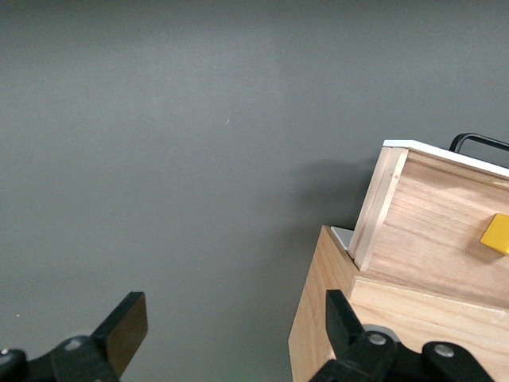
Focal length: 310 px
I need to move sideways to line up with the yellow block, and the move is 347 millimeters to the right.
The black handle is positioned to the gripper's right.
